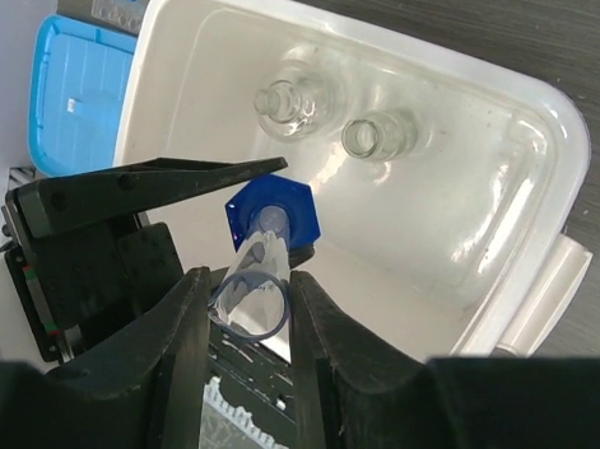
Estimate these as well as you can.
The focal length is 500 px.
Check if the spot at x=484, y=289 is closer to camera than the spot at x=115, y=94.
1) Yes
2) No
1

